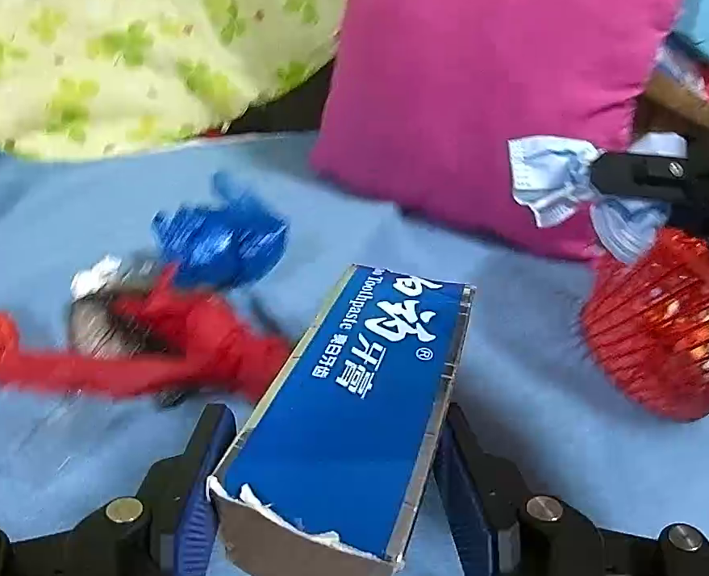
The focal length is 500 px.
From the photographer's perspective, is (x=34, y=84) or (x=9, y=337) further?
(x=34, y=84)

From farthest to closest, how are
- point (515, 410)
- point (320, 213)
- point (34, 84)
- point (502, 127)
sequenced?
point (34, 84), point (320, 213), point (502, 127), point (515, 410)

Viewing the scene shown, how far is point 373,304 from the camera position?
0.132 metres

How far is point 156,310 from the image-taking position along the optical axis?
0.835ft

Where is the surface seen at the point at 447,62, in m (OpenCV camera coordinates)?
(0.098, -0.232, 0.470)

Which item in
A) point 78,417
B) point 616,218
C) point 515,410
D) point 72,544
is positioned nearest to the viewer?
point 72,544

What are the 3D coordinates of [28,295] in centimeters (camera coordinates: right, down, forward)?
(-27.7, 0.7, 35.8)

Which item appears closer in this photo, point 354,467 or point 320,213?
point 354,467

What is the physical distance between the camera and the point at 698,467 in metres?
0.316

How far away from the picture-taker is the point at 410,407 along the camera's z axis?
10.5 cm

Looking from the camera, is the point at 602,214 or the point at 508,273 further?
the point at 508,273

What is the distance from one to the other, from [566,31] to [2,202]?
2.187 ft

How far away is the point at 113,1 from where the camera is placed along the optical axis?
0.746 metres

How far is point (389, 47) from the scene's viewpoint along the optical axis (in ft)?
1.634

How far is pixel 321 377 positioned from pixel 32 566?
0.240 ft

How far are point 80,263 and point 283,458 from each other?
0.402 m

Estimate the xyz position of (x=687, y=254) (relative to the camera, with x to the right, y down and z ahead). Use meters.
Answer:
(0.222, -0.022, 0.275)

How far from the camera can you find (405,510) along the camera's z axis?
3.34 inches

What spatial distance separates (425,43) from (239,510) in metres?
0.502

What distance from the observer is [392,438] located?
9.8 centimetres

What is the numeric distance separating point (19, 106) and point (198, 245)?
0.577 metres

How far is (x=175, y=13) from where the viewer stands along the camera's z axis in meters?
0.811

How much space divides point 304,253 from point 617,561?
41.3 centimetres
